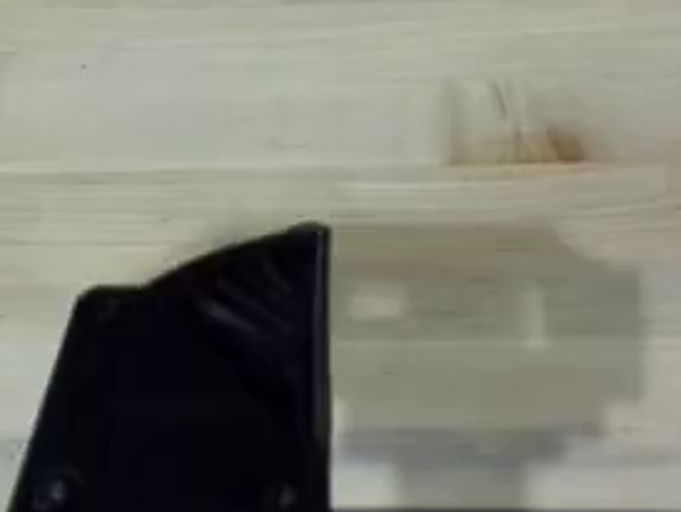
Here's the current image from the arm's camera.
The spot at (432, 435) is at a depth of 47 cm.
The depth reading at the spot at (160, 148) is 49 cm.
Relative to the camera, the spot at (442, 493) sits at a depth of 47 cm.
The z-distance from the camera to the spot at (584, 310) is 48 cm.
